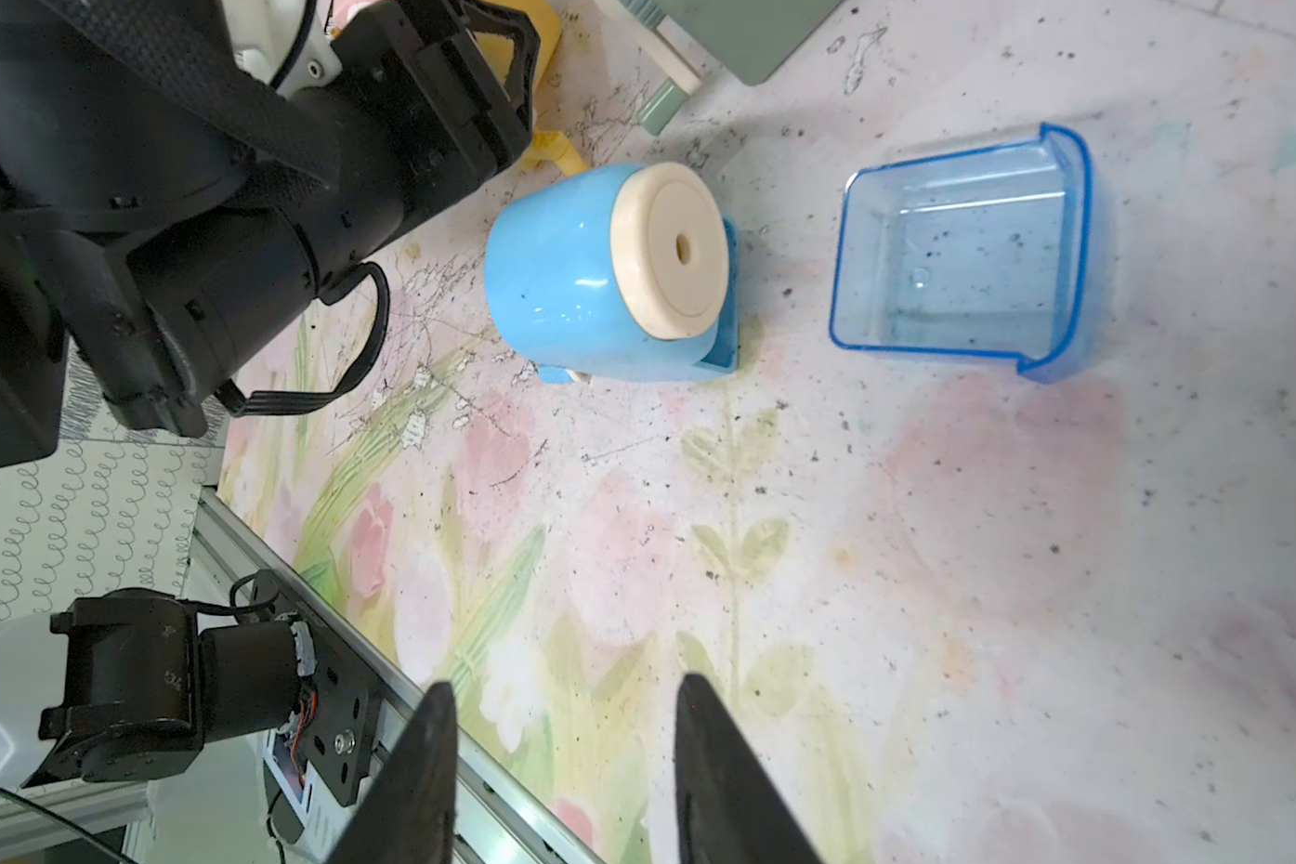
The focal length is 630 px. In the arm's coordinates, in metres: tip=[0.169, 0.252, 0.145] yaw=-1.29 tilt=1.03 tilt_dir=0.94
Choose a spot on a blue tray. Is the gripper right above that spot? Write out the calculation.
Blue tray: pixel (967, 256)
Where the gripper would land: (883, 639)
Gap right in the image ~ 0.039 m
Gap up in the image ~ 0.101 m
Image right, in the arm's axes = (cos(yaw), sin(yaw)) = (cos(-1.29), sin(-1.29)) = (0.277, -0.961)
Image up, in the arm's axes = (-sin(yaw), cos(yaw)) = (0.961, 0.277)
Move = gap right * image right + gap up * image up = 0.039 * (0.277, -0.961) + 0.101 * (0.961, 0.277) = (0.108, -0.010) m
Target = tip + move = (0.169, 0.252) + (0.108, -0.010) = (0.277, 0.242) m
Distance to move = sqrt(0.108**2 + (-0.010)**2) = 0.108 m
Lined up (within 0.02 m)? 0.108 >= 0.02, so no
